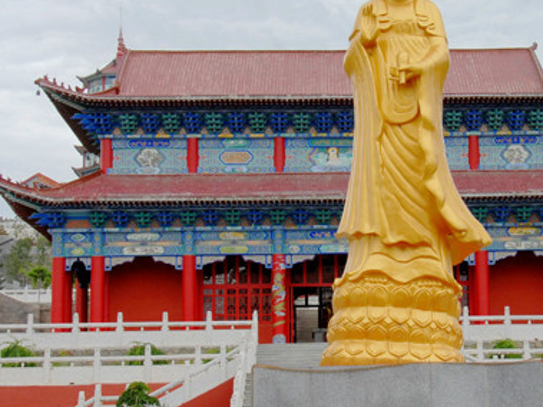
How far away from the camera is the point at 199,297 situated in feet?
92.3

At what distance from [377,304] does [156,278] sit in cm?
1953

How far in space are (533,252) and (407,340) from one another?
18803mm

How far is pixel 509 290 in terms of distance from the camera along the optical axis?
28203 mm

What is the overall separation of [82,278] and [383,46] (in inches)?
819

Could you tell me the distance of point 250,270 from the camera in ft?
93.0

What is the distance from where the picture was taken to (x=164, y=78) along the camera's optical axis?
103ft

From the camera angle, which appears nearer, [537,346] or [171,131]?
[537,346]

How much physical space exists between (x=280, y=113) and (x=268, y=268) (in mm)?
4396

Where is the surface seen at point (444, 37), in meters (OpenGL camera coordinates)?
(1.83, 1.75, -10.84)

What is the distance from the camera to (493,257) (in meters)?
26.9

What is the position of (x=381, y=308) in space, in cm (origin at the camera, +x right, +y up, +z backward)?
(106, -101, -990)

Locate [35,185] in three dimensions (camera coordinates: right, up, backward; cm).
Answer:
(-637, 48, -2900)

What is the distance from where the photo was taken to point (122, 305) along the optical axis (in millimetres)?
28960

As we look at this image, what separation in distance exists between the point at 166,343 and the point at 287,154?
344 inches

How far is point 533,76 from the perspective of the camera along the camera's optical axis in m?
30.2

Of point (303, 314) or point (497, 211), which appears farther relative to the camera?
point (303, 314)

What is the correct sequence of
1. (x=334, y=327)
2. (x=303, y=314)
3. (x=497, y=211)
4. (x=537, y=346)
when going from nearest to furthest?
1. (x=334, y=327)
2. (x=537, y=346)
3. (x=497, y=211)
4. (x=303, y=314)

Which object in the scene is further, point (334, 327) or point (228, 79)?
point (228, 79)

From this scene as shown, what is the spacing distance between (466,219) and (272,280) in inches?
688

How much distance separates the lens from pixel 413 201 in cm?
1030

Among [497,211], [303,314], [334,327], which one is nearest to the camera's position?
[334,327]

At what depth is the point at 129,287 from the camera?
29.0 m
